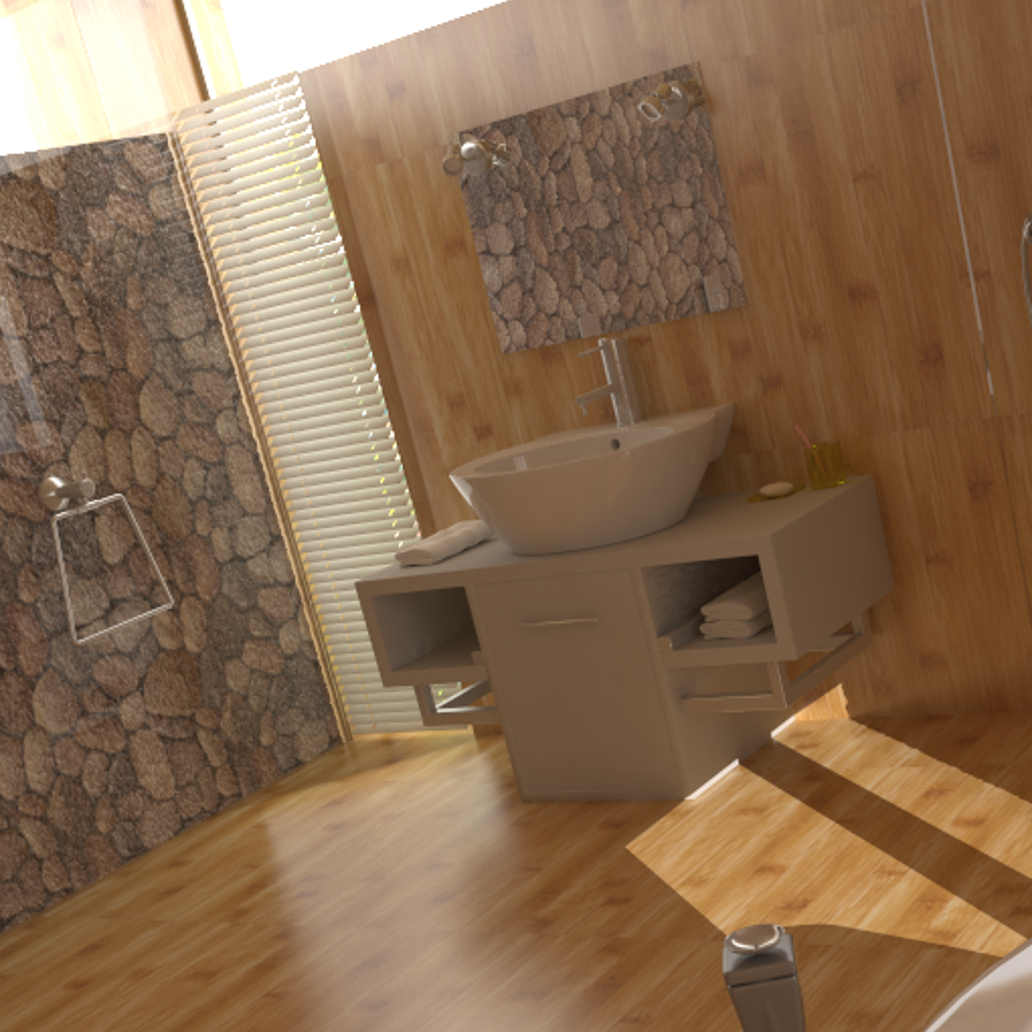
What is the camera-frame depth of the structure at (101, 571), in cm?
434.0
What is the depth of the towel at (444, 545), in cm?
433.5
